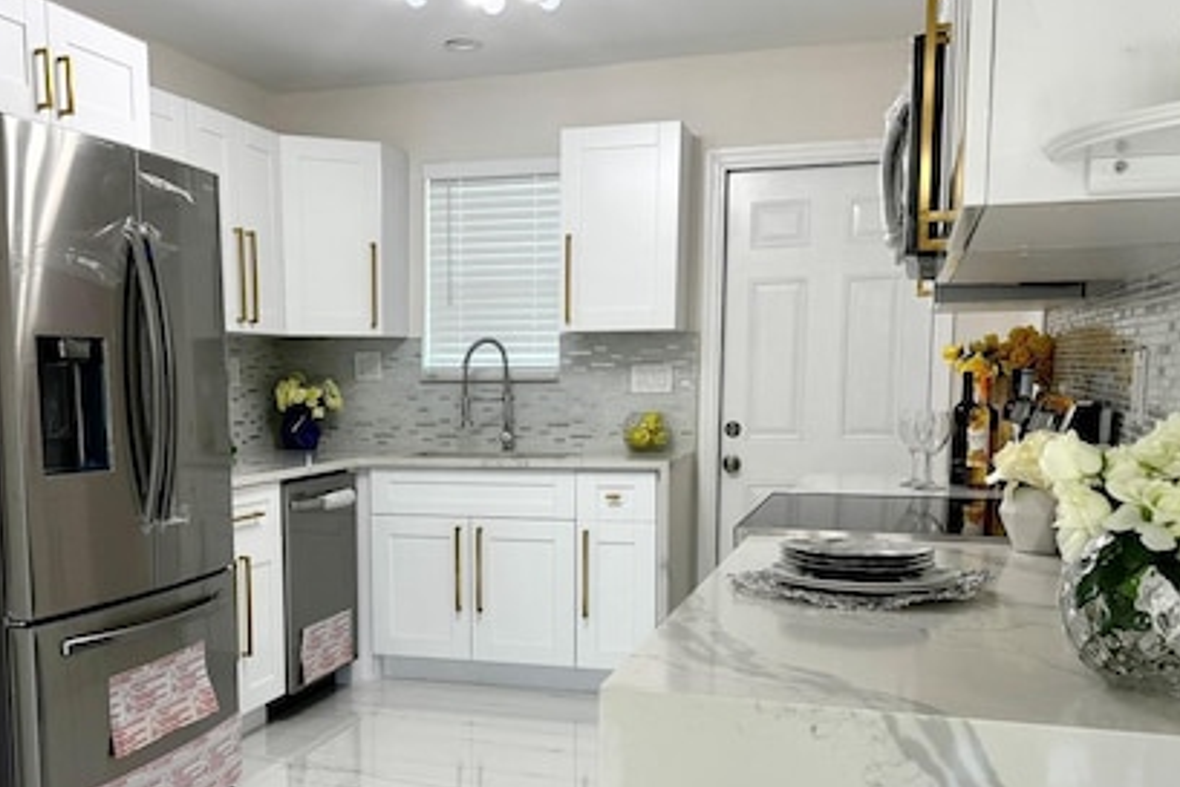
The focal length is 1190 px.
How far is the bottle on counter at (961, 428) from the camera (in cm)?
390.0
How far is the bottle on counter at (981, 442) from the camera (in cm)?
366.8
